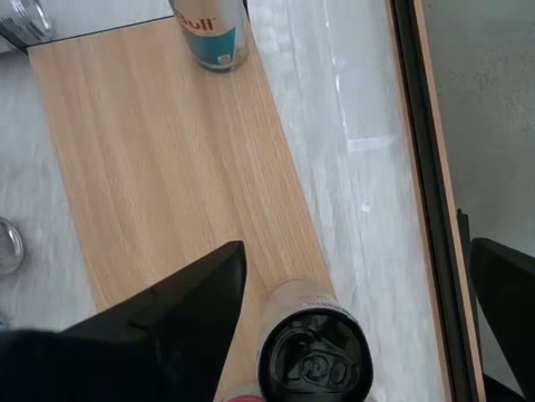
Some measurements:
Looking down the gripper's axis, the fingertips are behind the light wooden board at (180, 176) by 21.3 cm.
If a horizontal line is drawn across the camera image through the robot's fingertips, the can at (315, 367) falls below it.
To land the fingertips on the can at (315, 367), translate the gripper 1.3 cm to the left, 7.2 cm down and 3.0 cm forward.
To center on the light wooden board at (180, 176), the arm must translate left.
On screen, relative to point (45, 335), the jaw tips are higher.
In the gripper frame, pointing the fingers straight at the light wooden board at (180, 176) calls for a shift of 13.6 cm to the left and 3.7 cm down.
